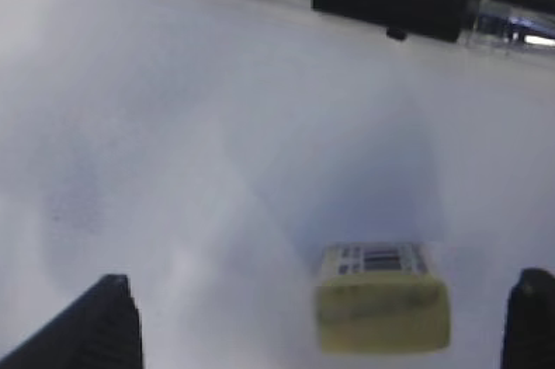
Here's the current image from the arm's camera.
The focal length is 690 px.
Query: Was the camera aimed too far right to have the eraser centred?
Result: no
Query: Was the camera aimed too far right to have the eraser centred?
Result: no
